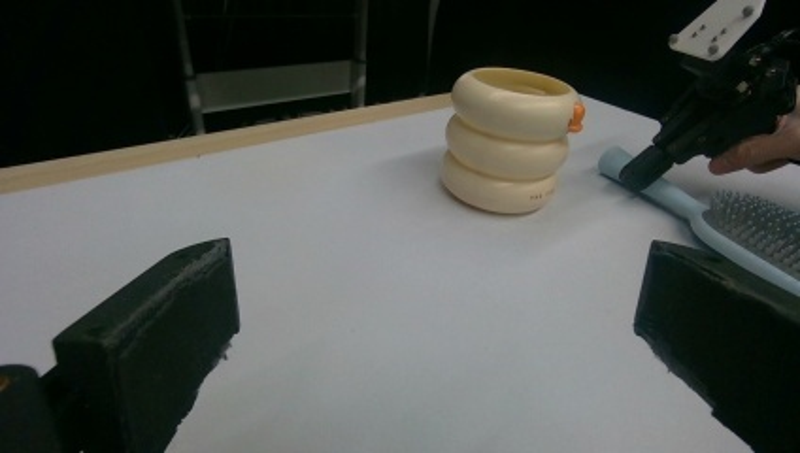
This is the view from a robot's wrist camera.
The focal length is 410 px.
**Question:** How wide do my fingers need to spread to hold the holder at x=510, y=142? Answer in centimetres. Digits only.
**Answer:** 9.7

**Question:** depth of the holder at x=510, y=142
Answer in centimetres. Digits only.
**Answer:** 30.3

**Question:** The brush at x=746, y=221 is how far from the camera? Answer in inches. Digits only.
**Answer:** 12.7

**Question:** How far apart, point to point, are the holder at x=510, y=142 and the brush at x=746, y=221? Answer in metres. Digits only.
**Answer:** 0.204

